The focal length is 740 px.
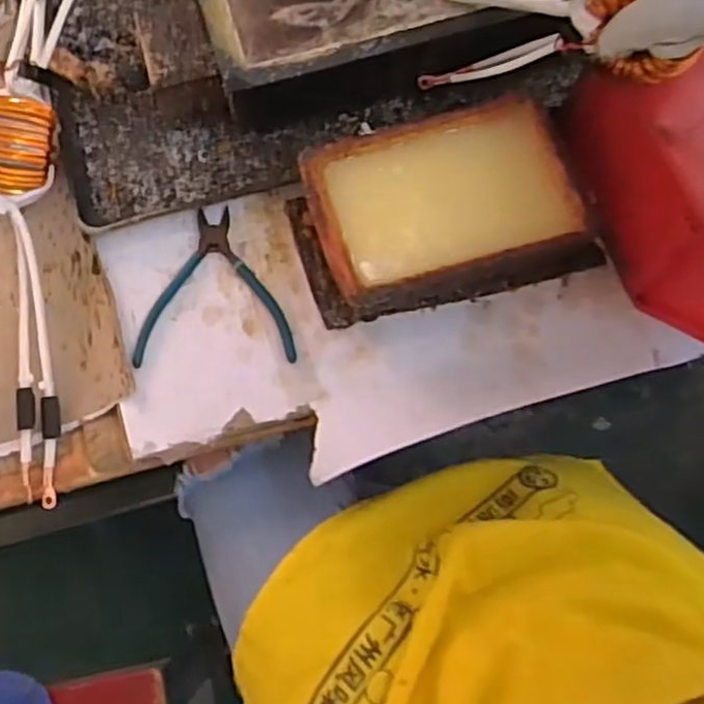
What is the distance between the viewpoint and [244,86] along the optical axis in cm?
56.5

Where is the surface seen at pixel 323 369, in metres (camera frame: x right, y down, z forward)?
(-0.024, 0.011, 0.592)

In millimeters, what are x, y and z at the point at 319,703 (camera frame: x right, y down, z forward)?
(-25, 237, 540)

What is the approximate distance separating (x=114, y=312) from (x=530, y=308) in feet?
1.124

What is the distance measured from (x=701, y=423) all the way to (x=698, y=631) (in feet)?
4.084

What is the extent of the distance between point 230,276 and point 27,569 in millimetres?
935

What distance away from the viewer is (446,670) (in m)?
0.525

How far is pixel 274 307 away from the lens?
1.974ft

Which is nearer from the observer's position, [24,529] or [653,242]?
[653,242]

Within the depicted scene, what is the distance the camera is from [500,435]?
5.034 feet

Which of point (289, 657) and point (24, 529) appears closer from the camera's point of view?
point (289, 657)

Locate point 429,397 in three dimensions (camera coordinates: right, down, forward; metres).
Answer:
(0.059, 0.033, 0.597)

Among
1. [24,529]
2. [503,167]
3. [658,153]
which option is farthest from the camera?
[24,529]

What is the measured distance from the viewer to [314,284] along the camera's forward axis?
61.0cm

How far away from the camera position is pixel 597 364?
2.040ft

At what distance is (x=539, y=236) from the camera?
585mm

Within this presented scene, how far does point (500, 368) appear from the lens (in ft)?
2.022

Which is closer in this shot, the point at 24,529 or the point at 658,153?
the point at 658,153

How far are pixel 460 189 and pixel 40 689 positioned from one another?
1.758 ft

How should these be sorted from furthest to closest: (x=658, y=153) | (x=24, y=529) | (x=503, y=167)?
(x=24, y=529)
(x=503, y=167)
(x=658, y=153)

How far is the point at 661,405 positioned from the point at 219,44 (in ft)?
4.468

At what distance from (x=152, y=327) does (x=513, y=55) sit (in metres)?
0.371

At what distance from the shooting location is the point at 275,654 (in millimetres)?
562
